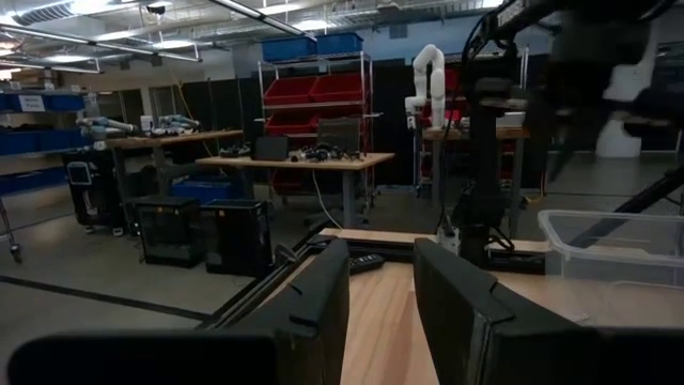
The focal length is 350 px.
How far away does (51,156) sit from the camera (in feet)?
15.996

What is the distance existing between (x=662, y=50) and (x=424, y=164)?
11.034 feet

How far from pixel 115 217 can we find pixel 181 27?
118.80 inches

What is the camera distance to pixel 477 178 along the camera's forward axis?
26.08 inches

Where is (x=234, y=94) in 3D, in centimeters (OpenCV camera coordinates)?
(-152.3, -140.2, 479.7)

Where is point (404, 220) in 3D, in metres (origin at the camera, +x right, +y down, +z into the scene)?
(0.587, 0.246, 3.372)

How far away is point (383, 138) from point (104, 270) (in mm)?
2886

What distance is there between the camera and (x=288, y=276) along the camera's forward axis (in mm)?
716

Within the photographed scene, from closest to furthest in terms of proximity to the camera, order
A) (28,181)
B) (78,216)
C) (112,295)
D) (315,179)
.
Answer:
(112,295) → (315,179) → (78,216) → (28,181)

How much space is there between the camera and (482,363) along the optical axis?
0.202 ft

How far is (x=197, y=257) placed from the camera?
2821 mm

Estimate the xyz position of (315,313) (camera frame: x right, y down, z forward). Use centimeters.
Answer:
(-0.5, 2.1, 6.2)

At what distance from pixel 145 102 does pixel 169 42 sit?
38.77 inches

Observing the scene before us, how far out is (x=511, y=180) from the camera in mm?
2928

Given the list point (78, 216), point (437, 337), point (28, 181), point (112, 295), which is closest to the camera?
point (437, 337)

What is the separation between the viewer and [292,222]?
3542 mm

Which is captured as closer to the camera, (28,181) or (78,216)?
(78,216)

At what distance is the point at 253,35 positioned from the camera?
5.064 meters

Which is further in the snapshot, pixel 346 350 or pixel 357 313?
pixel 357 313

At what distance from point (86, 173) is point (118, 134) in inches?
19.94

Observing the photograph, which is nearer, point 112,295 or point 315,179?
point 112,295

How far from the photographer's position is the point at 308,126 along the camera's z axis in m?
3.651

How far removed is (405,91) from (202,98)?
295.0cm
